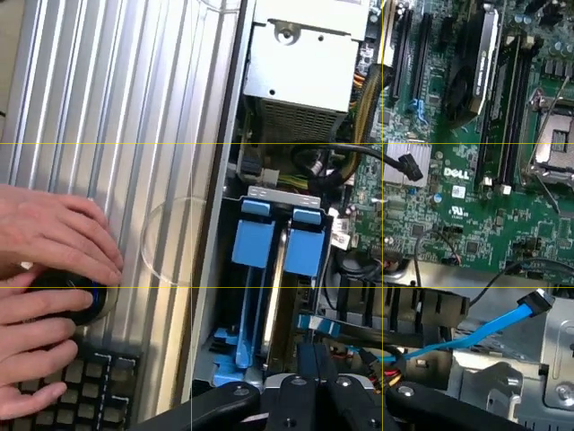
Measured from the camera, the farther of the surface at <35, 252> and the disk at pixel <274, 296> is the surface at <35, 252>.
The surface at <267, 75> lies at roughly 20.7 cm from the camera.
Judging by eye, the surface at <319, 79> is 20.8 cm from the camera.
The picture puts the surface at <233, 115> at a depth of 20.3 cm.
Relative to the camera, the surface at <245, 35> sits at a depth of 20.3 cm.
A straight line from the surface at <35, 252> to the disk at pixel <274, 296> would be 21.1 cm long.
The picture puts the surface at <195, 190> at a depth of 37.8 cm.
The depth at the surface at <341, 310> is 29.2 cm.
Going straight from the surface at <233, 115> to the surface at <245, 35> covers 4.8 cm.
